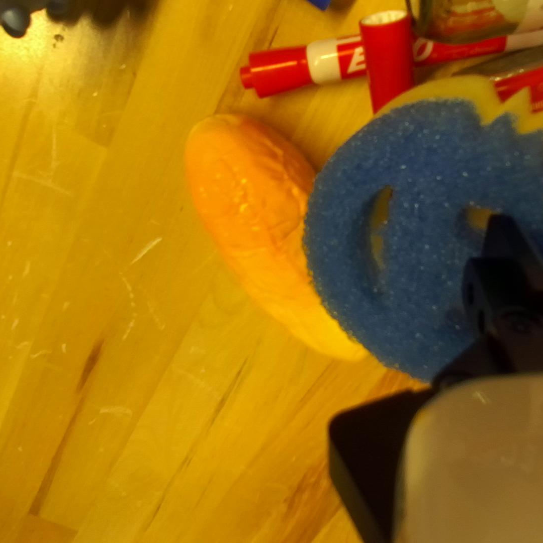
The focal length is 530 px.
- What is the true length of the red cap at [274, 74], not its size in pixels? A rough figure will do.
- Maybe 3 cm.
